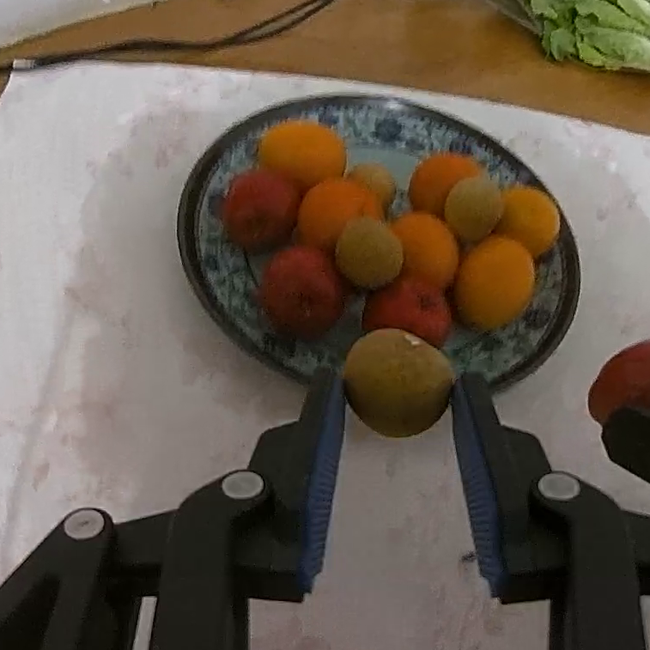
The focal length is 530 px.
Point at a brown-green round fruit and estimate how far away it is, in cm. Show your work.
Position in the image: (397, 382)
Opposite edges: (348, 354), (442, 412)
Span in pixels = sqrt((442 - 348)**2 + (412 - 354)**2) = 110 px
Physical span ~ 2.6 cm
Distance = focal length * physical span / span in pixels = 530 * 2.6 / 110 = 12.5 cm
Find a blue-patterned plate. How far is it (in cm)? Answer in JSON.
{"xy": [383, 130], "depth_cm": 27.7}
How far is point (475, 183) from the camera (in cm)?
20.8
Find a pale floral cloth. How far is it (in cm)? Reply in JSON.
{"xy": [45, 367], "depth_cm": 16.2}
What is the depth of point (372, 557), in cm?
15.0
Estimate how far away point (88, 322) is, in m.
0.179
